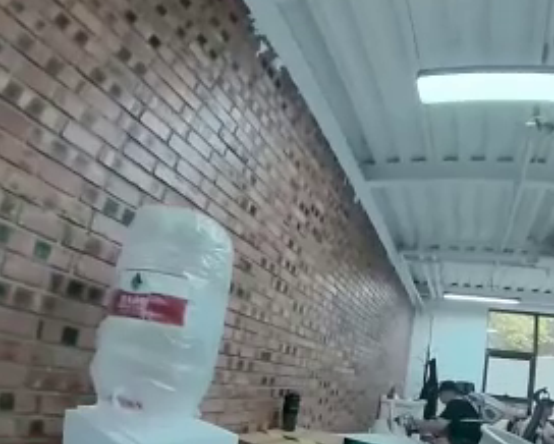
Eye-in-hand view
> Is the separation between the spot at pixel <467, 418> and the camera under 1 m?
No
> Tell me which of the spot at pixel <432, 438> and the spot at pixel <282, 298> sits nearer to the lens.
Looks like the spot at pixel <282, 298>.
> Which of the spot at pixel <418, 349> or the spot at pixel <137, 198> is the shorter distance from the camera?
Going with the spot at pixel <137, 198>.
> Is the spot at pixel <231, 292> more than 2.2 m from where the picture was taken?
No
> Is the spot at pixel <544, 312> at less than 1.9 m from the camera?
No
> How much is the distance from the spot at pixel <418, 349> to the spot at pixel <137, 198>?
Best guess: 4.5 m.
